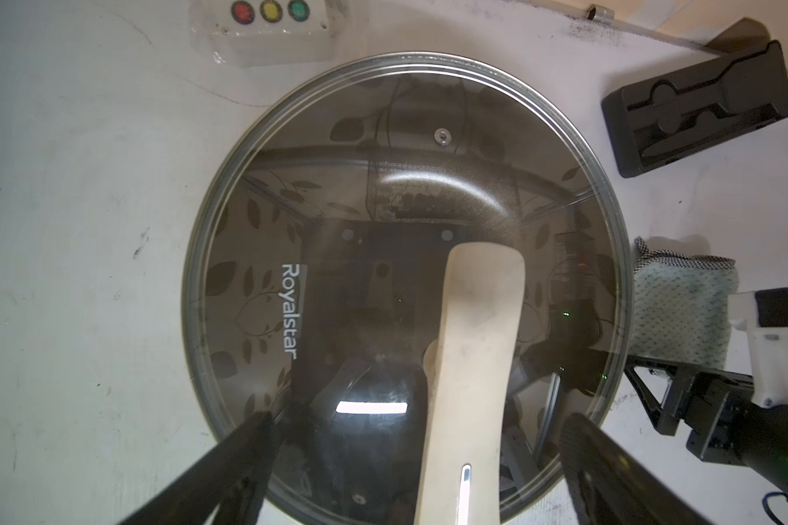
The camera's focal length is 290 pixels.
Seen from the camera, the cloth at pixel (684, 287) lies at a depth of 0.360 metres.
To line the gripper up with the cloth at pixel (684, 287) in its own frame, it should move 0.327 metres to the right and 0.101 metres down.
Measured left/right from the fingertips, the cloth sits 0.327 metres to the right.
